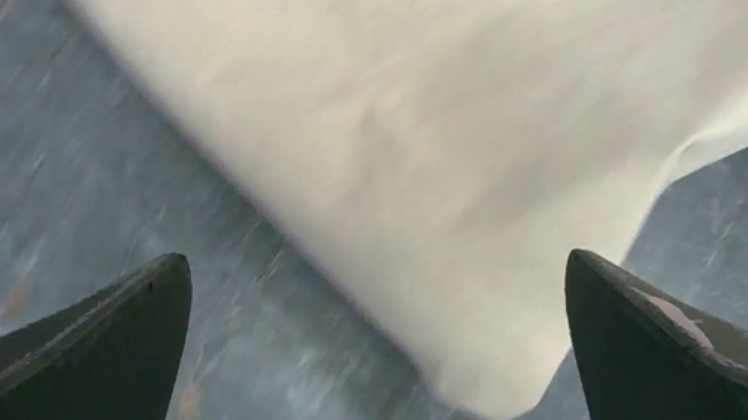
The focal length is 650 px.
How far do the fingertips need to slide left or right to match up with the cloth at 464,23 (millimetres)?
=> 37 millimetres right
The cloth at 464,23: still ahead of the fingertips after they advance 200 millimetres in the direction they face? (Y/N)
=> N
